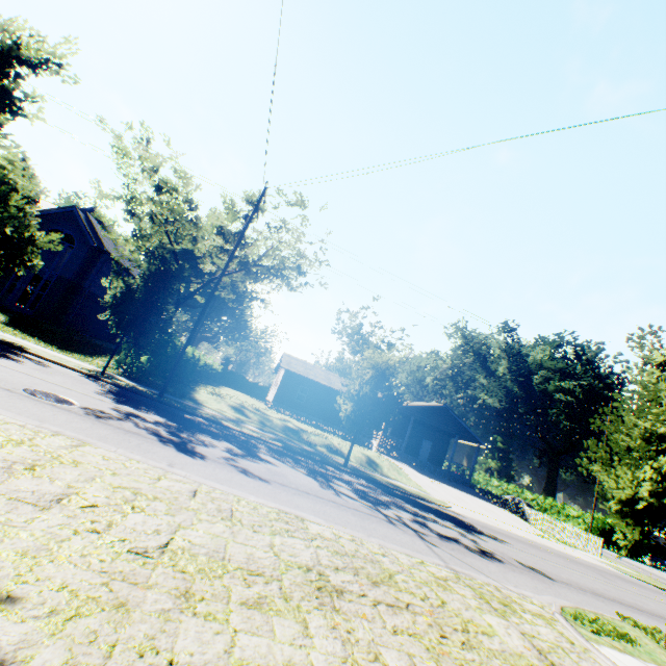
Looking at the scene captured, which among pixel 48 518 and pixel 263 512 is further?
pixel 263 512

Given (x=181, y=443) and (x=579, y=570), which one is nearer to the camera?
(x=181, y=443)

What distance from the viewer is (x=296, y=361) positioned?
37781 millimetres

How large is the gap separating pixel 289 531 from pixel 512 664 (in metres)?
3.30

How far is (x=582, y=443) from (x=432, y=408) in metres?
46.9

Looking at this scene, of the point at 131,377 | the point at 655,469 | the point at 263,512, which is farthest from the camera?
the point at 131,377

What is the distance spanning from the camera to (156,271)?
622 inches

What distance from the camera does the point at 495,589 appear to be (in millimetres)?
6793

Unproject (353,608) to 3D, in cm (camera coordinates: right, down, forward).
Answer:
(24, 326, 395)

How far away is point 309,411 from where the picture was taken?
34.4 metres

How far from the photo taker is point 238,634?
2705 mm

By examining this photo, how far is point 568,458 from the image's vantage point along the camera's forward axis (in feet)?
245

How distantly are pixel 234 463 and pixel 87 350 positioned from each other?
59.2ft

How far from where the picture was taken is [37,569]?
2.57m

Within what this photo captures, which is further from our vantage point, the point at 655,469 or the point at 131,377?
the point at 131,377

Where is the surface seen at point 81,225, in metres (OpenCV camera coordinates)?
(-19.35, -8.29, 25.64)

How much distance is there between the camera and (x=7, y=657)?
1.78 metres

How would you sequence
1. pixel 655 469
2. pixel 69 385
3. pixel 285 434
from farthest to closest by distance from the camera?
pixel 285 434, pixel 69 385, pixel 655 469

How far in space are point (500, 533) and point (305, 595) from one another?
15.5 meters

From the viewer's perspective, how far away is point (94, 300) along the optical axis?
28734 millimetres

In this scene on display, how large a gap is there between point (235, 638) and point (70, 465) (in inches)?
141

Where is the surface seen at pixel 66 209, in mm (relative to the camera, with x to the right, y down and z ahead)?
(-20477, -9460, 25547)

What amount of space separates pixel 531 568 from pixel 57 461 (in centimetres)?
1285
